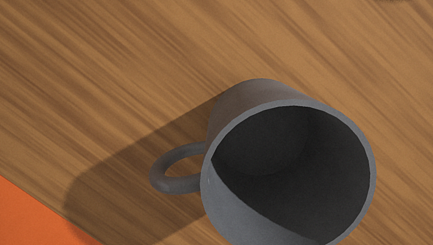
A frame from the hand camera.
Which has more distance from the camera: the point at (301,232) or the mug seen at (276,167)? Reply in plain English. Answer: The mug seen at (276,167), by depth.
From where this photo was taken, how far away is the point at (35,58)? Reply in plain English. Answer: The depth is 22.0 centimetres.
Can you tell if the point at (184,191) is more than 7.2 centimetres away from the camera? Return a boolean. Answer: True
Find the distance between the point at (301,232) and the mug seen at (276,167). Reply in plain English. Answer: ~8.0 centimetres
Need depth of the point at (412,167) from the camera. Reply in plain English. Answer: Roughly 23.9 centimetres from the viewpoint.
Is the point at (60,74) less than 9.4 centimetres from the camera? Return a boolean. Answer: False
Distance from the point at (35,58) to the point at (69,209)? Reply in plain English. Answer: That's roughly 13.4 centimetres.
